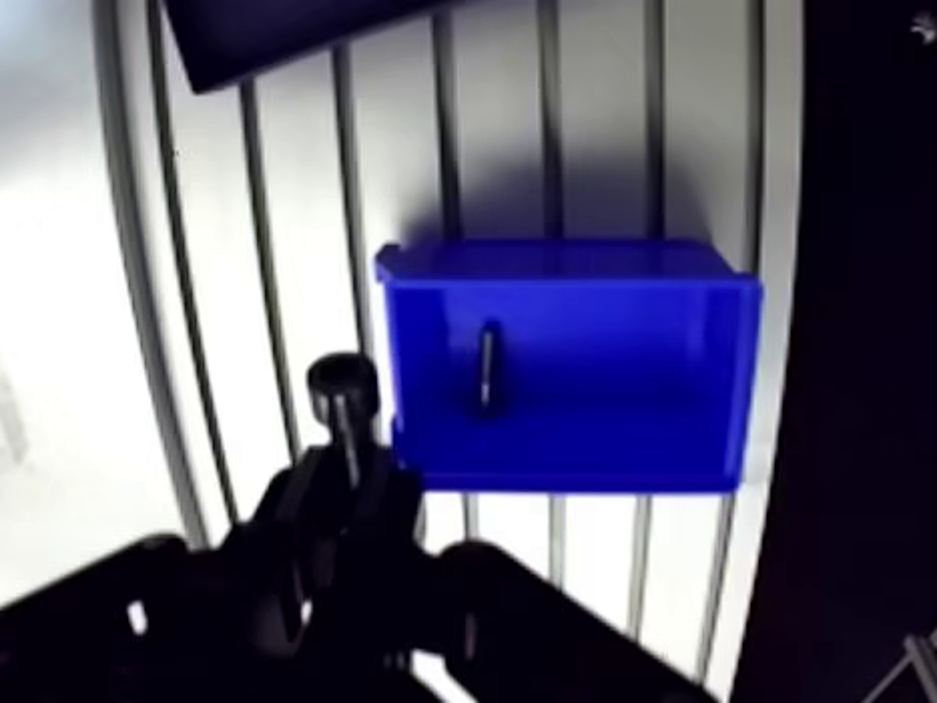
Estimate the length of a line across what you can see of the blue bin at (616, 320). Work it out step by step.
Real span ≈ 16.8 cm
Opposite edges: (394, 367), (753, 367)
Apparent span = 753 - 394 = 359 px
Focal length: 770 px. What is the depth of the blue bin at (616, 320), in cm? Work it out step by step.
Distance = focal length × real span / apparent span = 770 × 16.8 / 359 = 36.0 cm
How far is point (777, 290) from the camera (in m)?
0.38
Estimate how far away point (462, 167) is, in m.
0.36
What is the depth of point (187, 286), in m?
0.40
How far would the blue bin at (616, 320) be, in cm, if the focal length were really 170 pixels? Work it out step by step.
Distance = focal length × real span / apparent span = 170 × 16.8 / 359 = 8.0 cm
